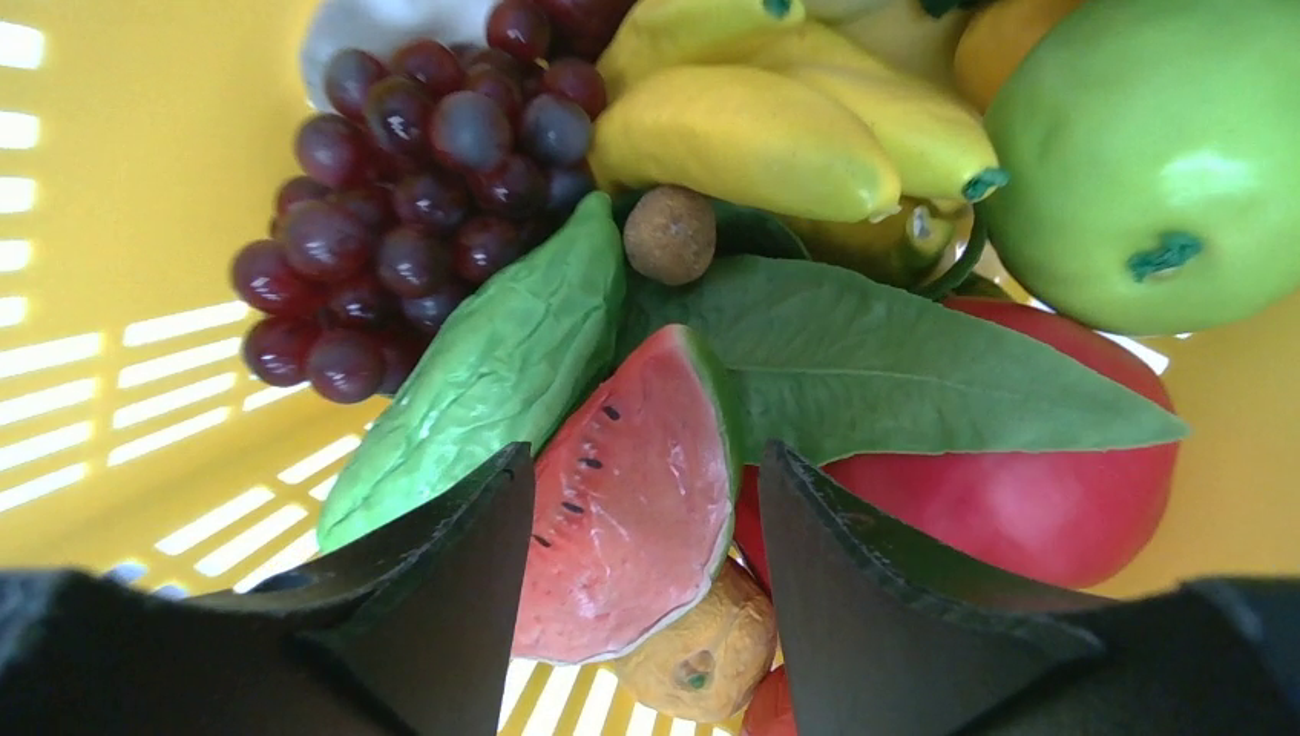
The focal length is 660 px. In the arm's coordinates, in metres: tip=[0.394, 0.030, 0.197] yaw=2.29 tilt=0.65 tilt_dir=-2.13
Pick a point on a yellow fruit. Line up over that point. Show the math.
Yellow fruit: pixel (724, 131)
Where the gripper would land: (643, 432)
Error right in the image ≈ 0.016 m
Error up in the image ≈ 0.070 m
Image right, in the arm's axes = (cos(yaw), sin(yaw)) = (cos(2.29), sin(2.29)) = (-0.659, 0.752)
Image up, in the arm's axes = (-sin(yaw), cos(yaw)) = (-0.752, -0.659)
Move = error right × image right + error up × image up = 0.016 × (-0.659, 0.752) + 0.070 × (-0.752, -0.659) = (-0.063, -0.034) m
New position = tip + move = (0.394, 0.030) + (-0.063, -0.034) = (0.331, -0.004) m
Distance to move = √((-0.063)² + (-0.034)²) = 0.072 m
Lined up before moving (within 0.02 m)? 0.072 ≥ 0.02, so no
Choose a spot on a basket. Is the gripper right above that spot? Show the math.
Basket: pixel (169, 460)
Where the gripper would land: (643, 432)
Error right in the image ≈ -0.178 m
Error up in the image ≈ -0.035 m
Image right, in the arm's axes = (cos(yaw), sin(yaw)) = (cos(2.29), sin(2.29)) = (-0.659, 0.752)
Image up, in the arm's axes = (-sin(yaw), cos(yaw)) = (-0.752, -0.659)
Move = error right × image right + error up × image up = -0.178 × (-0.659, 0.752) + (-0.035) × (-0.752, -0.659) = (0.144, -0.111) m
New position = tip + move = (0.394, 0.030) + (0.144, -0.111) = (0.538, -0.081) m
Distance to move = √(0.144² + (-0.111)²) = 0.182 m
Lined up (within 0.02 m)? 0.182 ≥ 0.02, so no
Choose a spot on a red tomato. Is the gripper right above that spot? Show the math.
Red tomato: pixel (1053, 514)
Where the gripper would land: (643, 432)
Error right in the image ≈ 0.091 m
Error up in the image ≈ -0.011 m
Image right, in the arm's axes = (cos(yaw), sin(yaw)) = (cos(2.29), sin(2.29)) = (-0.659, 0.752)
Image up, in the arm's axes = (-sin(yaw), cos(yaw)) = (-0.752, -0.659)
Move = error right × image right + error up × image up = 0.091 × (-0.659, 0.752) + (-0.011) × (-0.752, -0.659) = (-0.052, 0.076) m
New position = tip + move = (0.394, 0.030) + (-0.052, 0.076) = (0.342, 0.106) m
Distance to move = √((-0.052)² + 0.076²) = 0.092 m
Lined up (within 0.02 m)? 0.092 ≥ 0.02, so no
